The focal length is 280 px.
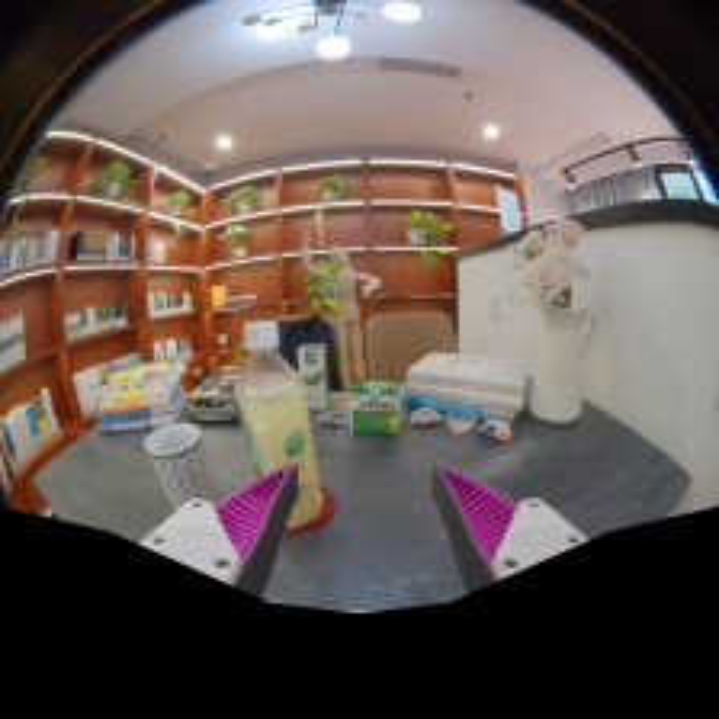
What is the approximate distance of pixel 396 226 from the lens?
7.691 ft

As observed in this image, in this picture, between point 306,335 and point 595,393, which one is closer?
point 595,393

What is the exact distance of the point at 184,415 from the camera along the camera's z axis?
0.545 m

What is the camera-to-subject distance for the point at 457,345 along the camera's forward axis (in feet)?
4.389

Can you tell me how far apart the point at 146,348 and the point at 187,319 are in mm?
899

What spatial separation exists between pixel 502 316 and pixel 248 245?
2.348 meters

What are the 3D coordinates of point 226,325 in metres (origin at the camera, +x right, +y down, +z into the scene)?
(-1.372, -0.327, 2.610)

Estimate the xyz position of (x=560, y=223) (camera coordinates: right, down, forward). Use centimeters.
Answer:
(39.0, -26.4, 39.3)

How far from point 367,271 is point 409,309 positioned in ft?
1.682

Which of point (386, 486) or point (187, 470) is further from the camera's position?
point (386, 486)

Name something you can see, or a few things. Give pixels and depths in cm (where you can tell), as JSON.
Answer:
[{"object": "grey table", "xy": [370, 499], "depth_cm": 30.9}, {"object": "red coaster", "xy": [329, 508], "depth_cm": 28.8}, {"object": "clear plastic bottle", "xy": [280, 438]}, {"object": "green box", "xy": [377, 409], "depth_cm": 45.3}, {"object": "mesh metal cup", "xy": [178, 460]}]

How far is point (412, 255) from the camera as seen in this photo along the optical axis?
2403 millimetres

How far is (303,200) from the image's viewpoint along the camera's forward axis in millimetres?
2275

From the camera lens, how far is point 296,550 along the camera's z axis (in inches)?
8.94

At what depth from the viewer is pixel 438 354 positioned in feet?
2.129

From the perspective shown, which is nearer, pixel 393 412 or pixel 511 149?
pixel 393 412

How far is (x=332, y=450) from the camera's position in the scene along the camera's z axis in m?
0.422

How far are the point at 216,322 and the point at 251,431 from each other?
2770 millimetres
